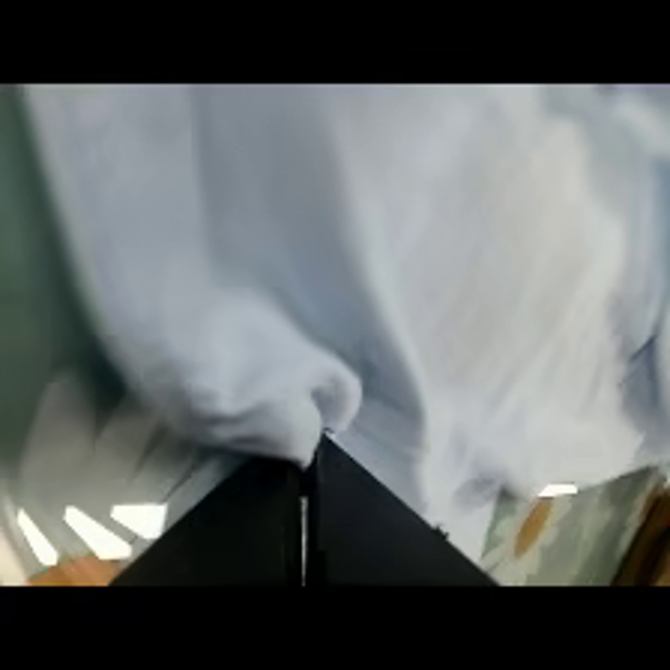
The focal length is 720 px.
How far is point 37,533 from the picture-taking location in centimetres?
14.7

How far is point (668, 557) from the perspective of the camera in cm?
67.3

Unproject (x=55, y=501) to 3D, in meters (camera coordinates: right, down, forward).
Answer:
(-0.053, 0.032, 0.147)

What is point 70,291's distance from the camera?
0.130m

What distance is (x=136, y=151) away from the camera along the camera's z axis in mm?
129

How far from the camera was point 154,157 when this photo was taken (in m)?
0.132

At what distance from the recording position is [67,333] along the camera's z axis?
0.133 metres

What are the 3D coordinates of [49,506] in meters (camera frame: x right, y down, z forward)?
(-0.054, 0.033, 0.147)

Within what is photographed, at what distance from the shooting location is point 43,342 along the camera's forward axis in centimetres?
13.1

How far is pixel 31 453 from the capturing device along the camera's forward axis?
0.456 feet

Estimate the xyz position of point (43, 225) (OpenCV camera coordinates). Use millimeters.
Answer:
(-46, -21, 122)

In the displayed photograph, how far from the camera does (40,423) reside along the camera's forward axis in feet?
0.452
